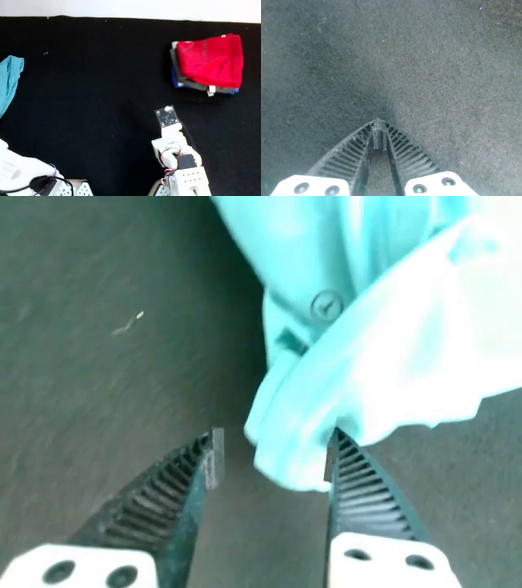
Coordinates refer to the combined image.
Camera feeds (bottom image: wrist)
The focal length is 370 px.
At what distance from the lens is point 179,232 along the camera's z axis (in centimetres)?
14.7

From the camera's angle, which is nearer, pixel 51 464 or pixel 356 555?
pixel 356 555

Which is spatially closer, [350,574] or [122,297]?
[350,574]

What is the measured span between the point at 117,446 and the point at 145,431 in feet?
0.050

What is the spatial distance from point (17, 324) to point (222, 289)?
9.1cm

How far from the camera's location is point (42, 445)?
6.68 inches

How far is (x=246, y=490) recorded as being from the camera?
16.3 cm

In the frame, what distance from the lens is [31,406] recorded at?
6.56 inches

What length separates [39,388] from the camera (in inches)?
6.49

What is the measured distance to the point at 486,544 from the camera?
6.23 inches

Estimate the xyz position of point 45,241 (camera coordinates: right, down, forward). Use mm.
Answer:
(-89, -62, 153)

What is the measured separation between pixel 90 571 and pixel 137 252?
0.404 ft

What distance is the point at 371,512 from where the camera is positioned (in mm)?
87

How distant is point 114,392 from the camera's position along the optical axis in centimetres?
16.2

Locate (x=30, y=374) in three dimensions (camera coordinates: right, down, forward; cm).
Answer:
(-10.2, -0.8, 16.4)

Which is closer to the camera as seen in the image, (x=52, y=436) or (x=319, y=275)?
(x=319, y=275)

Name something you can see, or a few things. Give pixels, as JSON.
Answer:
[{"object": "small button", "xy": [326, 304]}]
